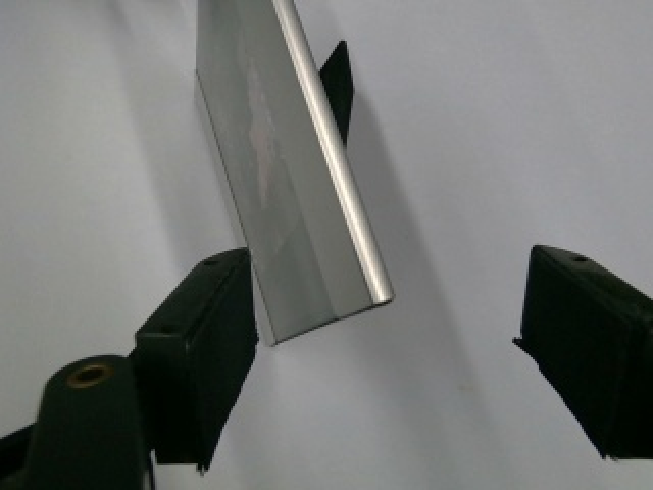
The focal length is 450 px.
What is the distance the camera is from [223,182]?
265 mm

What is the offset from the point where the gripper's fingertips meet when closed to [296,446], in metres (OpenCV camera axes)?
(-0.030, 0.101, 0.127)

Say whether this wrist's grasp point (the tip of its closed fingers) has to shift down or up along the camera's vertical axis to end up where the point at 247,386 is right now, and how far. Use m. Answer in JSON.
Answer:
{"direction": "down", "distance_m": 0.071}

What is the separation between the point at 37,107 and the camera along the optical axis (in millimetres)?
267

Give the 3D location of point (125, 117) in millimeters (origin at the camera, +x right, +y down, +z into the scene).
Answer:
(-119, -76, 269)

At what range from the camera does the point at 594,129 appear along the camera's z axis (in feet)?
0.942

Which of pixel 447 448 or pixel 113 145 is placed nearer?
pixel 447 448

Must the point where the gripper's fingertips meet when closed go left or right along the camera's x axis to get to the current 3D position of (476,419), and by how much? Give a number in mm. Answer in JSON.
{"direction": "right", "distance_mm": 70}

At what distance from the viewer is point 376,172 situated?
0.888 feet

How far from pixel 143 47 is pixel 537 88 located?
0.837 feet

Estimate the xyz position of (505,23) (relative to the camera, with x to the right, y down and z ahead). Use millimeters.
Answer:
(124, -153, 299)

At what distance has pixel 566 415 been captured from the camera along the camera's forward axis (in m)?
0.250

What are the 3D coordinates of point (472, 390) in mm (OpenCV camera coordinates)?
(84, 84, 250)

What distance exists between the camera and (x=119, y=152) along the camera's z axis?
0.264 metres

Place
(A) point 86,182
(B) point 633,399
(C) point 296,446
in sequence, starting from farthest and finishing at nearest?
(A) point 86,182 > (C) point 296,446 > (B) point 633,399

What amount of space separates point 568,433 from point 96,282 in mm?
280

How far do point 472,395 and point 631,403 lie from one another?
19.4 cm

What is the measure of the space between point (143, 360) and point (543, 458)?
255 mm

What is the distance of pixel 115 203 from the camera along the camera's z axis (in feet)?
0.848

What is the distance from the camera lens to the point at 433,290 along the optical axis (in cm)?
25.9

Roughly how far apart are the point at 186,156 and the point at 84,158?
0.188 feet

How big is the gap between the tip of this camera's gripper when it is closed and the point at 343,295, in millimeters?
16

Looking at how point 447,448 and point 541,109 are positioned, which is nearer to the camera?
point 447,448

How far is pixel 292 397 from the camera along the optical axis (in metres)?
0.243

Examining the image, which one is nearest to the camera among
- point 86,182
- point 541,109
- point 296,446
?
point 296,446

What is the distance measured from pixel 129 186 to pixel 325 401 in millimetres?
165

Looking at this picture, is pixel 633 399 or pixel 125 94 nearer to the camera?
pixel 633 399
